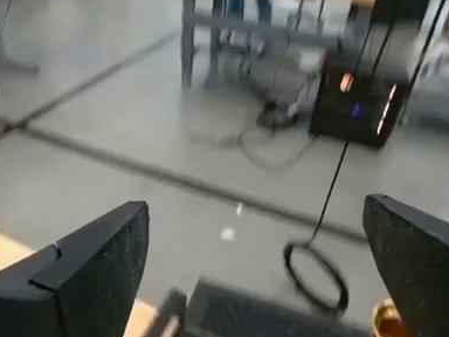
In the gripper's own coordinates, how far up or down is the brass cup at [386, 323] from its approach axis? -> down 4.0 inches
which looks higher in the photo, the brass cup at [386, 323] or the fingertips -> the fingertips
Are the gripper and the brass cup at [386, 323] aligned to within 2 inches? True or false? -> false
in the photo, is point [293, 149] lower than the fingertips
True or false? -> false
